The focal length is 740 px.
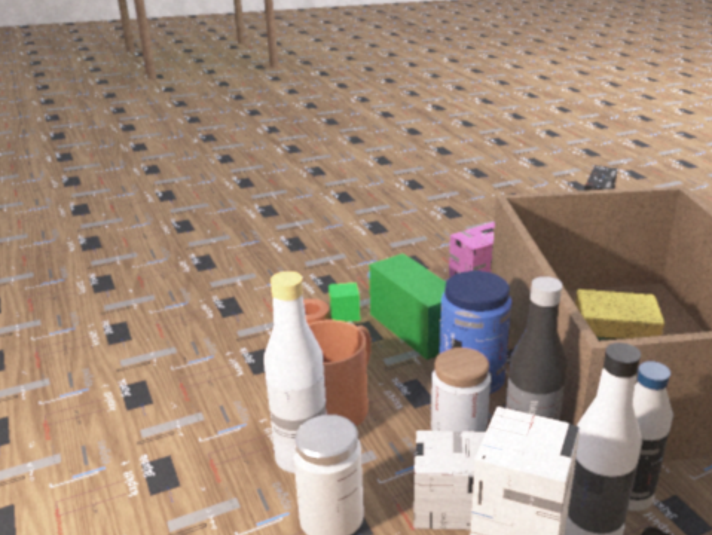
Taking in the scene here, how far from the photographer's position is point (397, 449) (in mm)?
860

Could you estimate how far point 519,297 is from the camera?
38.88 inches

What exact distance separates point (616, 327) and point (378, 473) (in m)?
0.367

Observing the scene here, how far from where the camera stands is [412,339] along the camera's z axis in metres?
1.031

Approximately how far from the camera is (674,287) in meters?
1.123

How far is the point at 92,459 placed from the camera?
2.868 feet

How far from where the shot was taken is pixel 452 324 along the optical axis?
89.4 cm

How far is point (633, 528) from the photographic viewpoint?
0.736 meters

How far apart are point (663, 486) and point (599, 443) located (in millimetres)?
206

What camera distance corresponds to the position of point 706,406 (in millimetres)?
781

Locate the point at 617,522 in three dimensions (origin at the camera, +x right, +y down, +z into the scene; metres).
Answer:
(0.249, 0.244, 0.680)

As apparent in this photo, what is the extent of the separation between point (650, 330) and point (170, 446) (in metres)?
0.612

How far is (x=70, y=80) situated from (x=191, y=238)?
3.959ft

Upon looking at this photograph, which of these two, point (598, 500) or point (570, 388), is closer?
point (598, 500)

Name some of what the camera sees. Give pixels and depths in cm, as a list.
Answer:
- box (519, 522): 57.8 cm
- block (408, 302): 101.3 cm
- jar (329, 477): 70.2 cm

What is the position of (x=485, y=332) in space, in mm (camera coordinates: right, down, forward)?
(156, 79, 882)
